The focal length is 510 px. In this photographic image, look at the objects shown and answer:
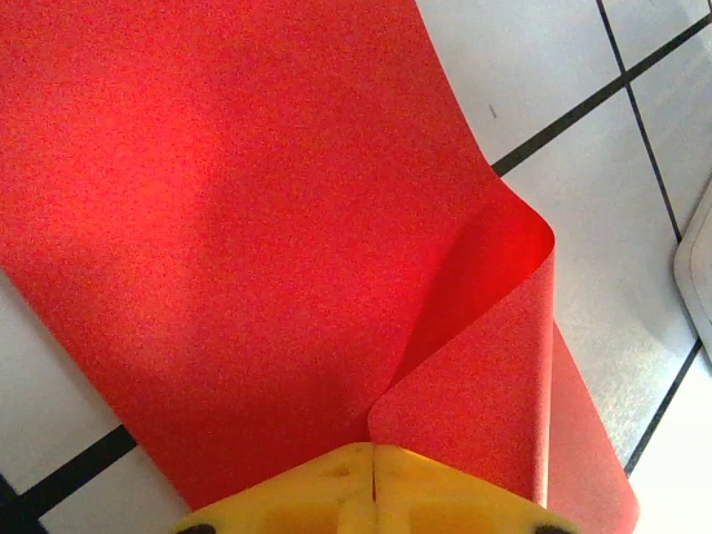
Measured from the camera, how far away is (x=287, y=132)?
94 millimetres

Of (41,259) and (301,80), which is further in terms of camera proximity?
(301,80)

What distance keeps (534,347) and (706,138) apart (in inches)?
6.41

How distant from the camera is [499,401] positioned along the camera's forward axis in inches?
4.06

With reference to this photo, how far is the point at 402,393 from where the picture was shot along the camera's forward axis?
99 millimetres

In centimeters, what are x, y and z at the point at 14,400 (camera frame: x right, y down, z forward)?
(-4.5, 1.7, 6.6)

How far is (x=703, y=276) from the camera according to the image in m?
0.17

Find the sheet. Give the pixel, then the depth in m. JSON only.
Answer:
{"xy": [207, 206], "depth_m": 0.084}

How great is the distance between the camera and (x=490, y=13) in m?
0.13

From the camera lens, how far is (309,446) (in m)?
0.09

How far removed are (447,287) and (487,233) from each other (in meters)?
0.02

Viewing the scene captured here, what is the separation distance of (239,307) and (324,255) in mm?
20

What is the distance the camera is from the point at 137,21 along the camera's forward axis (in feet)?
0.27

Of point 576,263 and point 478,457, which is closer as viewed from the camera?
point 478,457

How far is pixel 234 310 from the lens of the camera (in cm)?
8.5

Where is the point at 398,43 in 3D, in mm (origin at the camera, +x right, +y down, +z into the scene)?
(9, -49, 113)

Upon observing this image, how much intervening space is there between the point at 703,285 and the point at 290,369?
153 millimetres

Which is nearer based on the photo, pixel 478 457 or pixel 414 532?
pixel 414 532
